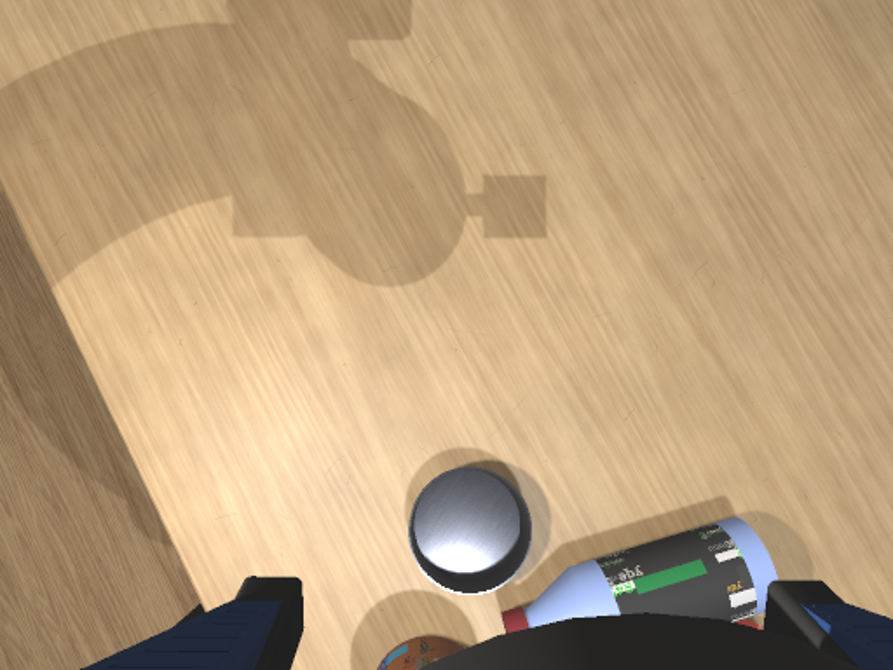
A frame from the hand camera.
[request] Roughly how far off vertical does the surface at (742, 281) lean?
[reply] roughly 90°
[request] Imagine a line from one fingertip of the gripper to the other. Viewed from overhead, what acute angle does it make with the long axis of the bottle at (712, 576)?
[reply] roughly 16°
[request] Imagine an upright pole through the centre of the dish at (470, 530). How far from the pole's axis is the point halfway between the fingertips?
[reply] roughly 40 mm
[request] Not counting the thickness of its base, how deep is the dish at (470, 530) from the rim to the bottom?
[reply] roughly 26 mm
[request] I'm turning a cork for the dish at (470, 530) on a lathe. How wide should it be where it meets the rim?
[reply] roughly 74 mm
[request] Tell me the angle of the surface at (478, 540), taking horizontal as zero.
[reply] roughly 0°
